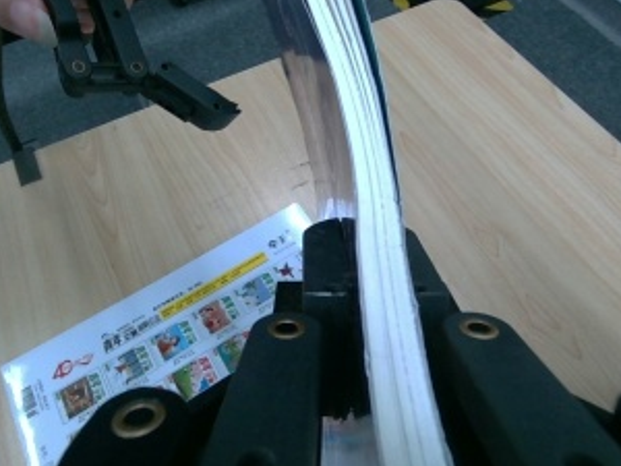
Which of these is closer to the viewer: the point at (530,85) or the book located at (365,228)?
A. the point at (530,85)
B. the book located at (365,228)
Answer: B. the book located at (365,228)
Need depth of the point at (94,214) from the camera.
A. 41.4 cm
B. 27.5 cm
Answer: A. 41.4 cm
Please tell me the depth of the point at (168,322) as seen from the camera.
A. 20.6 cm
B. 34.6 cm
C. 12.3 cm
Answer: B. 34.6 cm
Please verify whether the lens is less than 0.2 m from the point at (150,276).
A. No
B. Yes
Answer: A. No
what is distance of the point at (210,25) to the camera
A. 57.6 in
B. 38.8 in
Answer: A. 57.6 in
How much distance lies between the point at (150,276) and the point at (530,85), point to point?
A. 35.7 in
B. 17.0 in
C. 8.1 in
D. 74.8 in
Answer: B. 17.0 in
